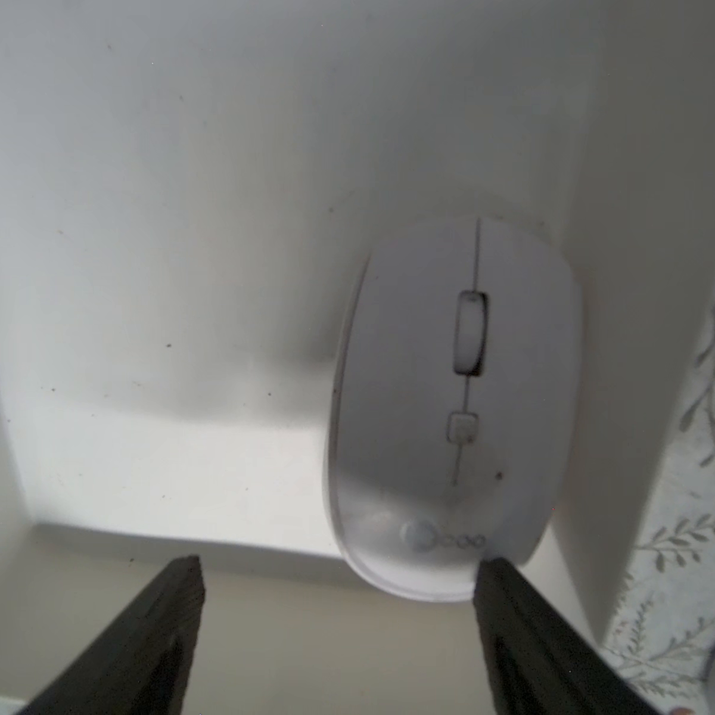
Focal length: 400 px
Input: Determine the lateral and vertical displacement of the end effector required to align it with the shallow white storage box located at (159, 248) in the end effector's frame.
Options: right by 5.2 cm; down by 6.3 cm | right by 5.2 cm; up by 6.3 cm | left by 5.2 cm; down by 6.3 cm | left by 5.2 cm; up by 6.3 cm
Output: left by 5.2 cm; up by 6.3 cm
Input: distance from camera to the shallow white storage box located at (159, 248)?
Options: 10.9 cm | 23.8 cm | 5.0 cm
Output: 10.9 cm
